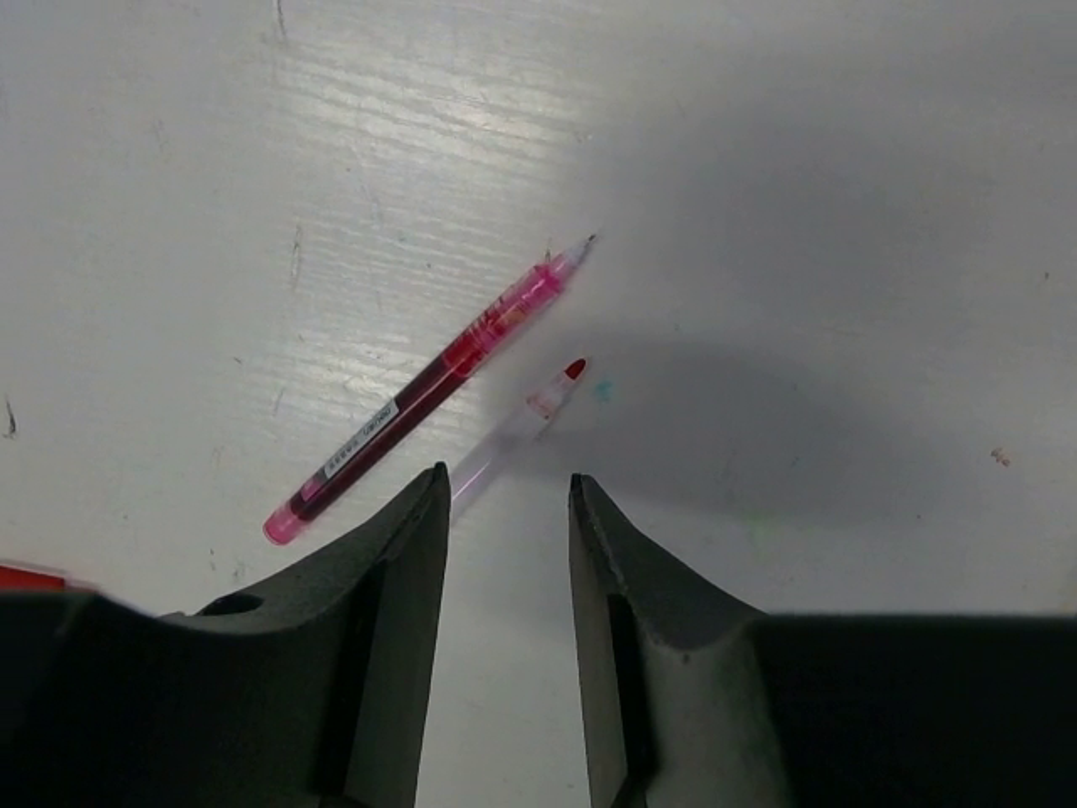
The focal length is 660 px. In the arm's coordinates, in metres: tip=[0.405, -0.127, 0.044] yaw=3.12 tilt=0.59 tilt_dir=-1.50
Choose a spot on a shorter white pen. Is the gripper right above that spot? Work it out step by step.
Shorter white pen: pixel (468, 478)
Spot straight below the gripper: (522, 440)
Gap right in the image ≈ -0.016 m
Gap up in the image ≈ -0.012 m
Image right, in the arm's axes = (cos(yaw), sin(yaw)) = (cos(3.12), sin(3.12)) = (-1.000, 0.022)
Image up, in the arm's axes = (-sin(yaw), cos(yaw)) = (-0.022, -1.000)
Move = gap right × image right + gap up × image up = -0.016 × (-1.000, 0.022) + (-0.012) × (-0.022, -1.000) = (0.016, 0.012) m
New position = tip + move = (0.405, -0.127) + (0.016, 0.012) = (0.421, -0.115) m
Length of the move = √(0.016² + 0.012²) = 0.02000 m
Lined up (within 0.02 m)? 0.02000 ≥ 0.02, so no
